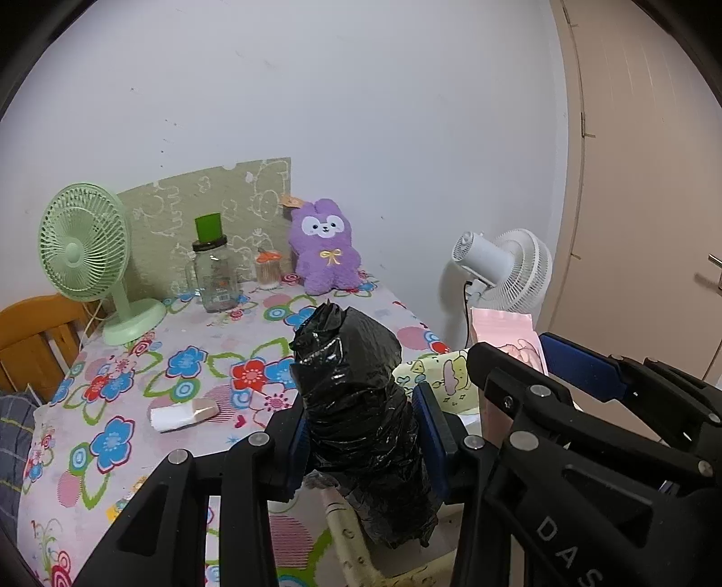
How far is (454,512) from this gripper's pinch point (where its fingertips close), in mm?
164

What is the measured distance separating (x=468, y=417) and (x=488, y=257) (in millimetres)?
512

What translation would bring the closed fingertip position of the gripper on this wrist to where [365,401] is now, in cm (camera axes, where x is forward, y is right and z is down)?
(-5.2, 0.1, -1.0)

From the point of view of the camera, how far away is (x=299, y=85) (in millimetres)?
455

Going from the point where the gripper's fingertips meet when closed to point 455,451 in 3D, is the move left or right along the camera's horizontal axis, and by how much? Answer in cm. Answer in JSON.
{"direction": "right", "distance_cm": 2.6}

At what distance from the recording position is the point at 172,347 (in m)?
0.40

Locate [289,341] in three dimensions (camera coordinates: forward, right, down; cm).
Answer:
(42.0, -11.6, 3.9)

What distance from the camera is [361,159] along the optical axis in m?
0.60

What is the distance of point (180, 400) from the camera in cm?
29.7

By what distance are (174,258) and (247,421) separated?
0.48m

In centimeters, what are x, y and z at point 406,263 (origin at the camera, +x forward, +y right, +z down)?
(78.6, 12.3, -15.1)

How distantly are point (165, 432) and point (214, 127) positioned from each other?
23.16 inches

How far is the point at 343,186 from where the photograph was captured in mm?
619

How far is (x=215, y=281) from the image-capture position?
46.9cm

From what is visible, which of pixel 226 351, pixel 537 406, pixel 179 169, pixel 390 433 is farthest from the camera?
pixel 179 169

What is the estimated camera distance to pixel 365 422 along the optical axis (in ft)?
0.27

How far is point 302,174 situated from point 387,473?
2.079 ft

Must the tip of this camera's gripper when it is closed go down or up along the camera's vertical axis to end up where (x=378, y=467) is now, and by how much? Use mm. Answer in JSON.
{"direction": "down", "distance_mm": 18}

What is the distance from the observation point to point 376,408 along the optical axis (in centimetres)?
8.2

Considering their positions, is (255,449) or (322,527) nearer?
(255,449)

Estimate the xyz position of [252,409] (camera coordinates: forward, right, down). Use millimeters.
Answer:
(297, -131, 110)

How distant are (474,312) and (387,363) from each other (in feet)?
0.21

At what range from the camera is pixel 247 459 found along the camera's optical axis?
0.202ft

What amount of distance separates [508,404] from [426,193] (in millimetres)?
733

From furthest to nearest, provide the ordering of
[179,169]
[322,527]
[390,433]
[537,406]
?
[179,169] > [322,527] > [390,433] > [537,406]

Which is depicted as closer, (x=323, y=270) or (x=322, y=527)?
(x=322, y=527)

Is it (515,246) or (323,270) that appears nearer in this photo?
(323,270)
